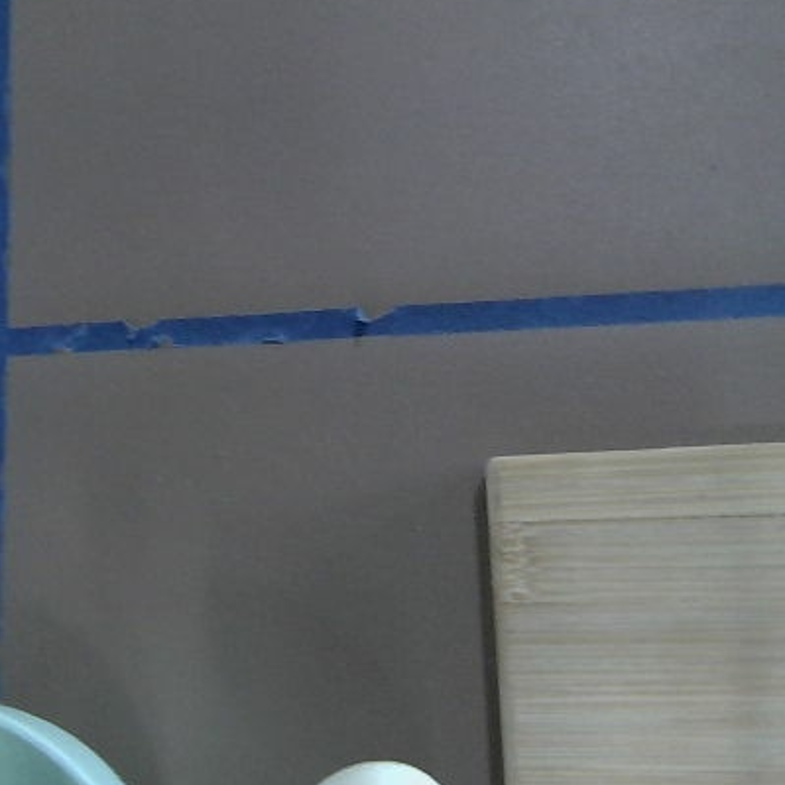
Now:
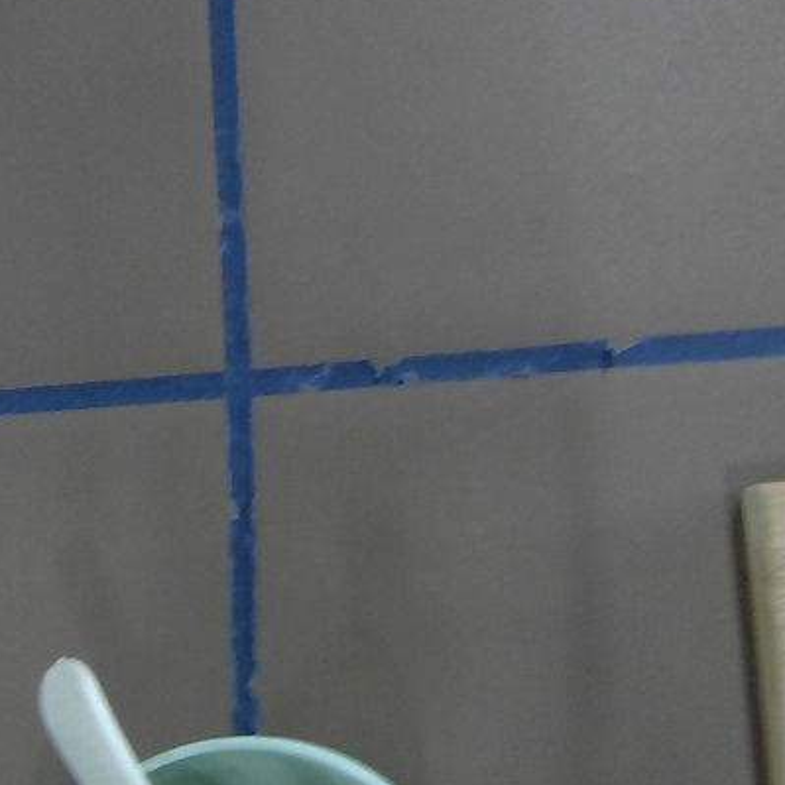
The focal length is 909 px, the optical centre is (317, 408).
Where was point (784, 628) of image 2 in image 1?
[510, 605]
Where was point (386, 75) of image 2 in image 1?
[159, 27]
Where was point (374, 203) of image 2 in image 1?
[140, 159]
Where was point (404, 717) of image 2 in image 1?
[140, 689]
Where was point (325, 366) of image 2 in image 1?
[81, 327]
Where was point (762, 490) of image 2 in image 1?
[496, 462]
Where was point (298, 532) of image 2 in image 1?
[45, 497]
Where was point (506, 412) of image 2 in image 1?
[259, 378]
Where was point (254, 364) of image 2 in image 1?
[11, 323]
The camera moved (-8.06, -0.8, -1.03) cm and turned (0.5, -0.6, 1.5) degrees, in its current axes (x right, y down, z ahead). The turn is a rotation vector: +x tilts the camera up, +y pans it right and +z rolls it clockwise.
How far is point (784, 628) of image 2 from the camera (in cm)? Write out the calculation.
Match in image 1: (510, 605)
Lens distortion: small
Corrected for the turn = (510, 605) rotated by (-0.5, 0.6, -1.5) degrees = (526, 609)
Disparity in x = 526 - 784 = -258 px
Pixels from centre = 526 - 317 = 209 px
Depth = (focal length × move right - pixels from centre × move ahead) / disparity = (909 × (-8.06) - 209 × (-1.03)) / (-258) = (-7326.54 - (-215.27)) / (-258) = -7111.27 / (-258) = 27.6 cm
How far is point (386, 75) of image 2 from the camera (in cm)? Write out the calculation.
Match in image 1: (159, 27)
Lens distortion: small
Corrected for the turn = (159, 27) rotated by (-0.5, 0.6, -1.5) degrees = (160, 41)
Disparity in x = 160 - 386 = -226 px
Pixels from centre = 160 - 317 = -157 px
Depth = (focal length × move right - pixels from centre × move ahead) / disparity = (909 × (-8.06) - (-157) × (-1.03)) / (-226) = (-7326.54 - 161.71) / (-226) = -7488.25 / (-226) = 33.1 cm
